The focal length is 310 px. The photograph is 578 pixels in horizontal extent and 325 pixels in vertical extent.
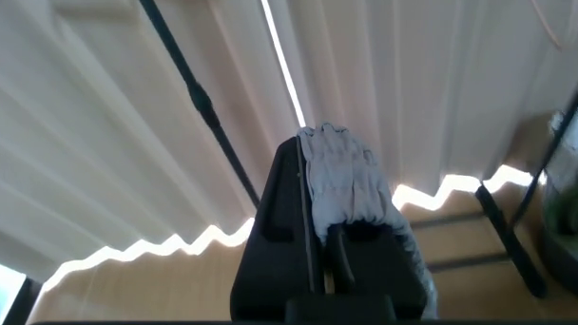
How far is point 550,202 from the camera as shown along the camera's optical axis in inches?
28.96

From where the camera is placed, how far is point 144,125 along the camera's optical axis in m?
0.848

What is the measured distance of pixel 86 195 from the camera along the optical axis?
107.6cm

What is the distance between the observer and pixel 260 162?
1041 millimetres

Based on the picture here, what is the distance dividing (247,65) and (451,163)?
2.582ft

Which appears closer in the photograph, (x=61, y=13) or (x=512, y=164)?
(x=61, y=13)

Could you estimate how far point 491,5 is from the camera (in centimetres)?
69.1

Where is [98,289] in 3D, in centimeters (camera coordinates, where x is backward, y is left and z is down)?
(-132.5, 82.2, 54.8)

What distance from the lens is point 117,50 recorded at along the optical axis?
0.687 meters

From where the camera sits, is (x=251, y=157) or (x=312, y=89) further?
(x=251, y=157)

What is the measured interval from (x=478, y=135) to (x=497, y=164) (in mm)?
175

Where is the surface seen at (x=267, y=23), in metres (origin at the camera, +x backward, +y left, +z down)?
(-0.664, 0.046, -0.299)

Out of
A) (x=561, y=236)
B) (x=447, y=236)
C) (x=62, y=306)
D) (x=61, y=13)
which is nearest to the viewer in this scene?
(x=61, y=13)

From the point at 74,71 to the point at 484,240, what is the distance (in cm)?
131.7

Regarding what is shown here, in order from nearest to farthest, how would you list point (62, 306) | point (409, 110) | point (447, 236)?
point (409, 110) → point (447, 236) → point (62, 306)

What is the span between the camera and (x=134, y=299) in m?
1.251

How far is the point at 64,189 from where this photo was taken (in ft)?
3.431

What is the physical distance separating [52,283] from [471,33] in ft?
6.158

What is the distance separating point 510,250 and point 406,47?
29.66 inches

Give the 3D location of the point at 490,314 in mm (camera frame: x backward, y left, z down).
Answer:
(-928, -598, 452)

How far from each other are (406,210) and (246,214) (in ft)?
2.053

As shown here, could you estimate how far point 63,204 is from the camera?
1.108m
